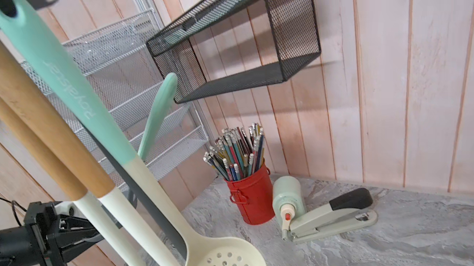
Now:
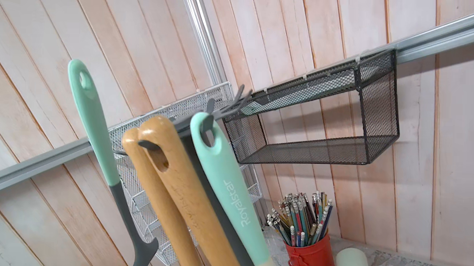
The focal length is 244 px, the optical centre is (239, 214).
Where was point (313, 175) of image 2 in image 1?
[257, 111]
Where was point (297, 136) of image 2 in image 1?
[235, 69]
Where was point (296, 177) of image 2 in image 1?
[241, 116]
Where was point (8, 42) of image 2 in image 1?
out of view
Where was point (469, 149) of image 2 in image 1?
[386, 61]
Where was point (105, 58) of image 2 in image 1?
out of view
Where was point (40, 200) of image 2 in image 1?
out of view
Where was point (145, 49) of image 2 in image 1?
out of view
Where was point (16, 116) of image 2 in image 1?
out of view
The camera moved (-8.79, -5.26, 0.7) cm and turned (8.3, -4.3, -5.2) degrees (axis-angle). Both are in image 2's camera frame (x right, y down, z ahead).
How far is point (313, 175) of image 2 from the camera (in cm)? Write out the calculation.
In image 1: (257, 111)
Lens distortion: small, but non-square pixels can throw off triangulation
Depth ~ 66.7 cm
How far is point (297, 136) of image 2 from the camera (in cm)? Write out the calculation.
In image 1: (235, 69)
Lens distortion: small, but non-square pixels can throw off triangulation
Depth ~ 64.3 cm
